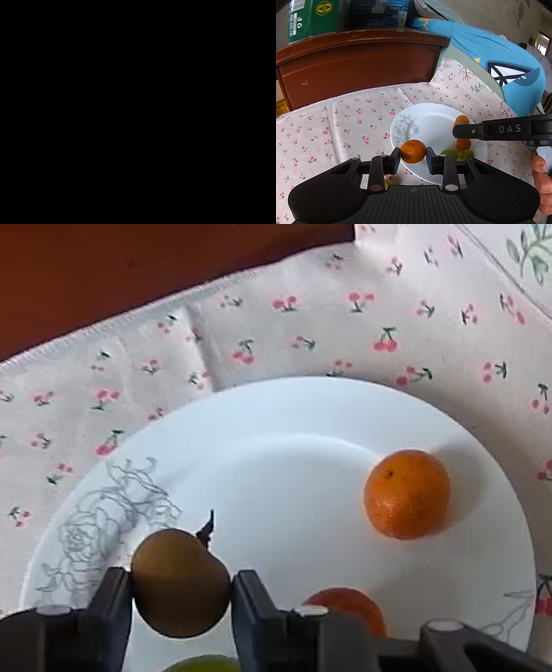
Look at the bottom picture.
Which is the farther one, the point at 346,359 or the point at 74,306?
the point at 74,306

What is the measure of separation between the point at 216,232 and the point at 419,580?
0.233 metres

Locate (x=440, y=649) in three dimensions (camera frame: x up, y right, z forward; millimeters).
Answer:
(-29, 25, 85)

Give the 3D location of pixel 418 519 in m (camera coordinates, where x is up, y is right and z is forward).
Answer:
(-0.025, 0.052, 0.218)

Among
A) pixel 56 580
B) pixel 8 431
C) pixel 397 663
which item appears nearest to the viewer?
pixel 397 663

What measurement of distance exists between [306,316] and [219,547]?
14.7cm

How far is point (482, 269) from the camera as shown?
10.22 inches

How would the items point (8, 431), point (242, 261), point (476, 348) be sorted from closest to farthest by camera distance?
1. point (476, 348)
2. point (8, 431)
3. point (242, 261)

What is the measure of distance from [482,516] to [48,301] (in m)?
0.274

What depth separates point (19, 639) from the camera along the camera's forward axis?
0.275 ft

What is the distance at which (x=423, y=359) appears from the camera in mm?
299

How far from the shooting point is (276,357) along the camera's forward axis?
324 millimetres

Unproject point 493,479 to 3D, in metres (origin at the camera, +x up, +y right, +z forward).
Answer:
(-0.012, 0.085, 0.230)

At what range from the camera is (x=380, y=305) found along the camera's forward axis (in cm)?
32.9

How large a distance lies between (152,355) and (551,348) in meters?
0.218

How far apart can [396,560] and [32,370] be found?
258 millimetres

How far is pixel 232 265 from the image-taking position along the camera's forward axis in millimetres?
367

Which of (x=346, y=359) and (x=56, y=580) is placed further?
(x=346, y=359)

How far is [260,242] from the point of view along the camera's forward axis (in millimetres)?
360

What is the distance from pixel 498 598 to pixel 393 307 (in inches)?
7.00

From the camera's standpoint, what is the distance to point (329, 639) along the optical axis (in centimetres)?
9.2

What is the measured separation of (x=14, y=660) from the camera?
76mm

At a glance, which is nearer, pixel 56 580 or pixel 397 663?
pixel 397 663
